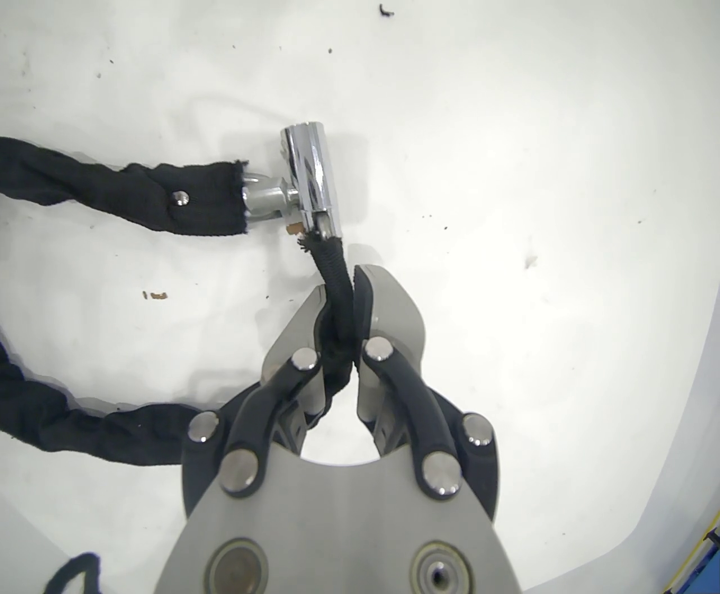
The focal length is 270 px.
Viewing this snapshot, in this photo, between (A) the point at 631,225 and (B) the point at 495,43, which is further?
(A) the point at 631,225

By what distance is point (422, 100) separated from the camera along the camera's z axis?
0.122 m

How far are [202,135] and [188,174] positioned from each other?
19mm

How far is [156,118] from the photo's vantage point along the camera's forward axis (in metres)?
0.112

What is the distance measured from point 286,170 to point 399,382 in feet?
0.345

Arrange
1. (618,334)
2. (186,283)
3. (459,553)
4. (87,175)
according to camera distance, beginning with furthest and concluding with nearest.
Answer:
(618,334) > (186,283) > (87,175) > (459,553)

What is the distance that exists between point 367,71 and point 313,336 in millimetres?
118

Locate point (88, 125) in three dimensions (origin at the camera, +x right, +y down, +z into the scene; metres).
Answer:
(-0.112, -0.072, 0.109)

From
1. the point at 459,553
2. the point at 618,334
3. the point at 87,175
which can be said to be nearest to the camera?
the point at 459,553

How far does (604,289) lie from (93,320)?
0.309 metres

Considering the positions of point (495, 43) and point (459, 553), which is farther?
point (495, 43)

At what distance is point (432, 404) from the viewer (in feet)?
0.234

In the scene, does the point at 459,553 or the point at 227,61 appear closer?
the point at 459,553

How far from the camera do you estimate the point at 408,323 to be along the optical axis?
0.297 ft

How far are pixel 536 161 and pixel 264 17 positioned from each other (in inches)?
5.75

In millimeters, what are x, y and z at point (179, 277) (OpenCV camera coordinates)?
(-85, -7, 136)

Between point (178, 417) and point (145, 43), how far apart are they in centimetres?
18.4

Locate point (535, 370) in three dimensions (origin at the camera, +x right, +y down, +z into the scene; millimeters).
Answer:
(133, 57, 186)

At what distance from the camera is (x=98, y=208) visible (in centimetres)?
11.3

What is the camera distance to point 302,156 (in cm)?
10.3

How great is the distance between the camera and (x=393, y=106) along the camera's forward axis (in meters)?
0.121

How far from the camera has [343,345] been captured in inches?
4.59

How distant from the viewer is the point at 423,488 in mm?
55
